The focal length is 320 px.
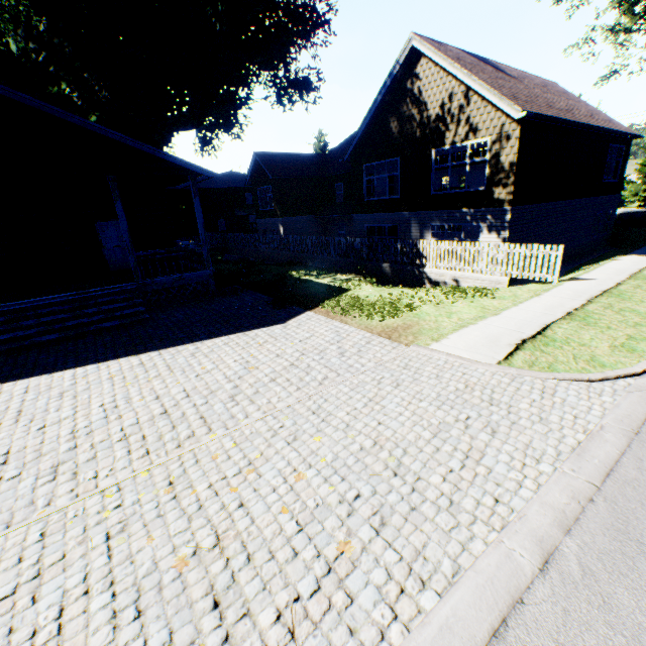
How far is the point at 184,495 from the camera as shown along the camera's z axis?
3.73m

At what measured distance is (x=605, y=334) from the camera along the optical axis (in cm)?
680

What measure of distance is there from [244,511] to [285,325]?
236 inches

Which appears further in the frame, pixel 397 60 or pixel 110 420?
pixel 397 60

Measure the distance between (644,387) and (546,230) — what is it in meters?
14.3

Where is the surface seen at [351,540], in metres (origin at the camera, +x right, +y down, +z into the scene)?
(0.27, 2.05, 3.04)

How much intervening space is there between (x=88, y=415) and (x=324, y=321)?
5.71 meters

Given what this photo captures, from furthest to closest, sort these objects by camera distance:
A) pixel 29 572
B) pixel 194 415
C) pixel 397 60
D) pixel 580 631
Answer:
pixel 397 60
pixel 194 415
pixel 29 572
pixel 580 631

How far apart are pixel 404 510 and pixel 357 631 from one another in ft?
3.74

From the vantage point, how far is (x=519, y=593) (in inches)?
102

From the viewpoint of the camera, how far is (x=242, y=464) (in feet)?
13.5

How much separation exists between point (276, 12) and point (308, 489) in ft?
120

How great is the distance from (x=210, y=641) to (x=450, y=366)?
16.9ft

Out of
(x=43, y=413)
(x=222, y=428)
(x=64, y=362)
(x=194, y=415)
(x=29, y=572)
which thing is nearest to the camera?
(x=29, y=572)

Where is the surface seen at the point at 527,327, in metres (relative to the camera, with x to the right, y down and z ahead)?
(4.72, 0.10, 7.46)

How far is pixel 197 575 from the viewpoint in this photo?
2836mm

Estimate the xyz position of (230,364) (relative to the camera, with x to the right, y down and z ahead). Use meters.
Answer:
(-1.99, 0.90, 6.97)

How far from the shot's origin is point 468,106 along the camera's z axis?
14.2m

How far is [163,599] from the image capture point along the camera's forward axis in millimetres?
2682

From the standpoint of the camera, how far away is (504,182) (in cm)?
1379

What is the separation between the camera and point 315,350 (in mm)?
7340

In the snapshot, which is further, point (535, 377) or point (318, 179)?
point (318, 179)

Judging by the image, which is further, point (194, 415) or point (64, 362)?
point (64, 362)
